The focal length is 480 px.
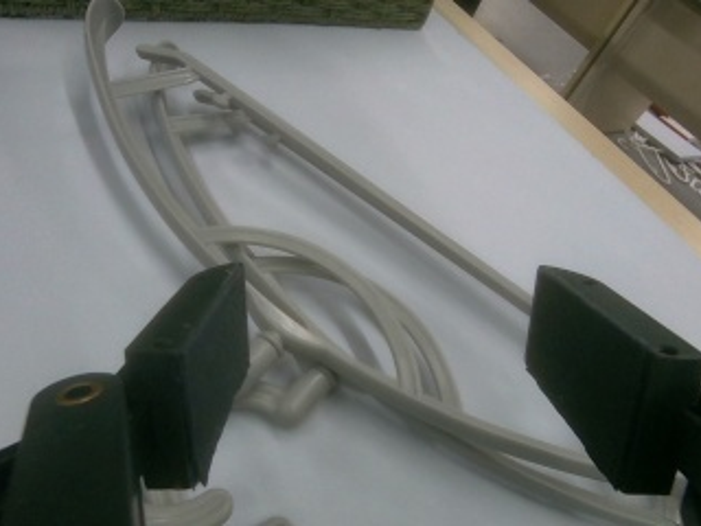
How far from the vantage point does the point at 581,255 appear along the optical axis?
318 millimetres

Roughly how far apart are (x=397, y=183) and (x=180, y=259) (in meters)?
0.149

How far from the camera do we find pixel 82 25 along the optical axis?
0.322 m

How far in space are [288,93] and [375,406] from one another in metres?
0.234

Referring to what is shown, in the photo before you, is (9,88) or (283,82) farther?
(283,82)

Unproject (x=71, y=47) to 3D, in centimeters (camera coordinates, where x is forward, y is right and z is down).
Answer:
(30.5, -18.1, -14.0)

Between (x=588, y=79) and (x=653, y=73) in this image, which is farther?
(x=588, y=79)

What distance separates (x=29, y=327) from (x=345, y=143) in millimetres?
212

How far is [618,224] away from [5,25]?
0.441m

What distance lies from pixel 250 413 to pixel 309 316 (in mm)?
53

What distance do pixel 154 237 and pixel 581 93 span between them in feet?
6.190

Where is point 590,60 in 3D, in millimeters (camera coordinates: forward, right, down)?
(1601, 807, -683)

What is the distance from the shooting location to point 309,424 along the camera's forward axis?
0.195 metres

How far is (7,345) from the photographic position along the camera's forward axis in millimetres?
180

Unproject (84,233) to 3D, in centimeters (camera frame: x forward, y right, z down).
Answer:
(22.1, -12.5, -1.4)

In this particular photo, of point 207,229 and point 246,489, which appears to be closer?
point 246,489

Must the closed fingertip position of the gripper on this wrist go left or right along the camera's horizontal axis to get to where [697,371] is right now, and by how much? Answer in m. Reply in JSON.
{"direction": "right", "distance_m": 0.043}

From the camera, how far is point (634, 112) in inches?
79.48

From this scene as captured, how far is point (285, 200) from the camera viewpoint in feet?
0.894

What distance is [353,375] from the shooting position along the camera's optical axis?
0.648 feet

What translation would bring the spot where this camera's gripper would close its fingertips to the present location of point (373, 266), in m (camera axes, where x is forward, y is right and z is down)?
(0.146, 0.005, -0.005)

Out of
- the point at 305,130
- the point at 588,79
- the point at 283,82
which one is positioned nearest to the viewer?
the point at 305,130

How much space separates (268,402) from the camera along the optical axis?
19.0cm

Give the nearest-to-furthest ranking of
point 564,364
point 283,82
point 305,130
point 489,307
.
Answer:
point 564,364
point 489,307
point 305,130
point 283,82

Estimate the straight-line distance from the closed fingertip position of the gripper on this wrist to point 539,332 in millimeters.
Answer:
35

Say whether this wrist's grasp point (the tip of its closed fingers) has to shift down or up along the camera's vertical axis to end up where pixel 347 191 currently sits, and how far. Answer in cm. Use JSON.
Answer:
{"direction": "up", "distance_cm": 5.0}

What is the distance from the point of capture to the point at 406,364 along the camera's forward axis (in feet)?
0.671
